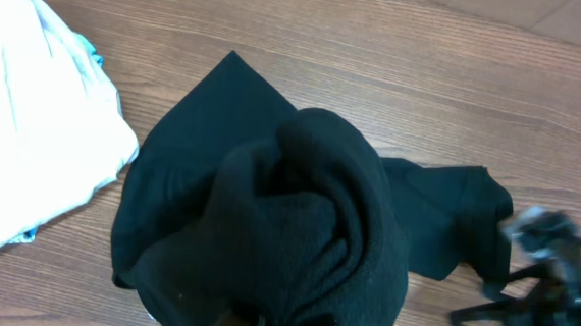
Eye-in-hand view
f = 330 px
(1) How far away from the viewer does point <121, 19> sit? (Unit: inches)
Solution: 16.9
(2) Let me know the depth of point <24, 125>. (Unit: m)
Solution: 0.284
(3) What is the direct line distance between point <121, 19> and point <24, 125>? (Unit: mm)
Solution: 216
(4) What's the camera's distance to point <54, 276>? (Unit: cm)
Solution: 35.1
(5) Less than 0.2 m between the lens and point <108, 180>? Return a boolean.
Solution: False
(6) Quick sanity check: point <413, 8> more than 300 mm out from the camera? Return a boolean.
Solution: True
